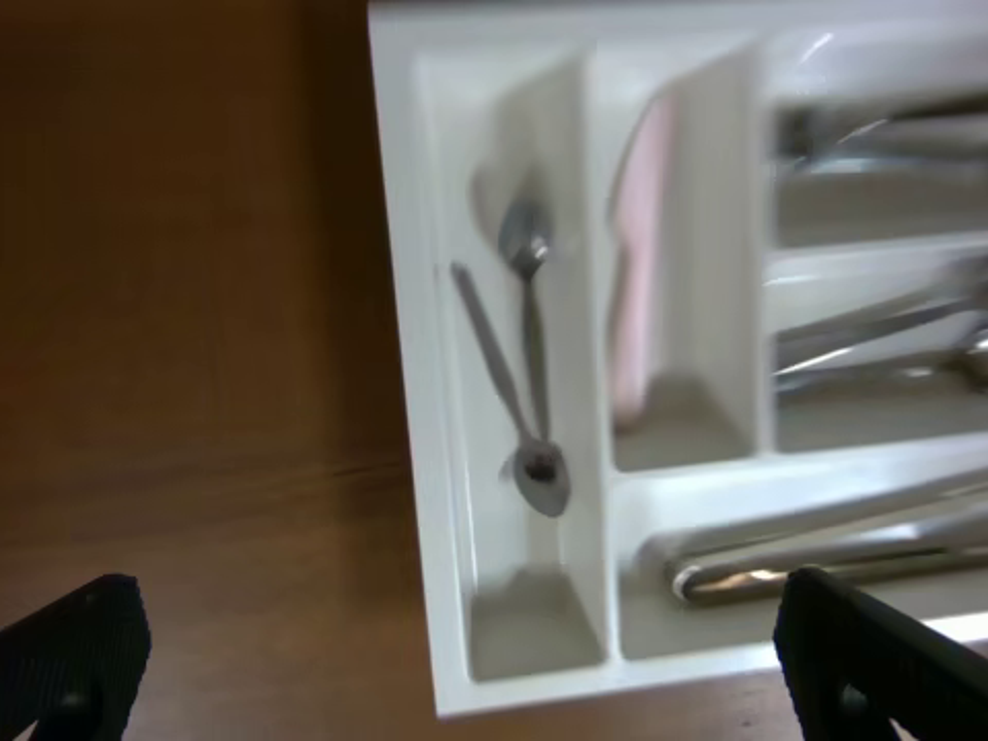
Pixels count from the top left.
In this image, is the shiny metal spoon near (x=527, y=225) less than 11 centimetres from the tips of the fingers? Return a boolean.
False
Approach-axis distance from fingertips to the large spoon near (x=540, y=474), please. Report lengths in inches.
9.3 inches.
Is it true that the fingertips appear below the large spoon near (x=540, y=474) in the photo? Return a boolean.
True.
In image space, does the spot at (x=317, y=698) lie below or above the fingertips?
Below.
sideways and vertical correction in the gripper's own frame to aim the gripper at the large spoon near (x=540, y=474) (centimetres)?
Right 4.0 centimetres / down 14.1 centimetres.
